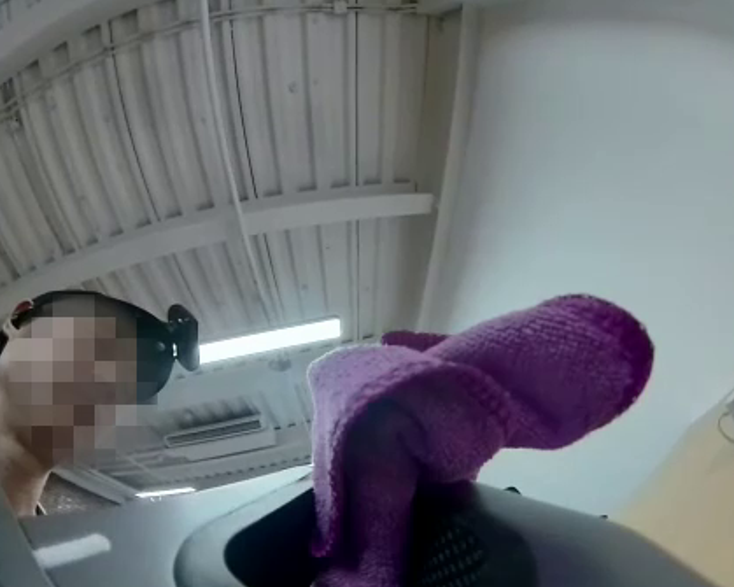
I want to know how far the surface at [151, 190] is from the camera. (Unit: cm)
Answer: That's 156.1 cm.
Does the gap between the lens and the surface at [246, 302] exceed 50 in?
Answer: yes
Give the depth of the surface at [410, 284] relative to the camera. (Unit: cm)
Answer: Around 272.2 cm.
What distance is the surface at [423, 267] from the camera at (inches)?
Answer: The depth is 90.5 in.
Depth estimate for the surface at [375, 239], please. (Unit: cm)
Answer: That's 234.6 cm.
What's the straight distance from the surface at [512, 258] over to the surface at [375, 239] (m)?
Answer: Around 1.195 m.
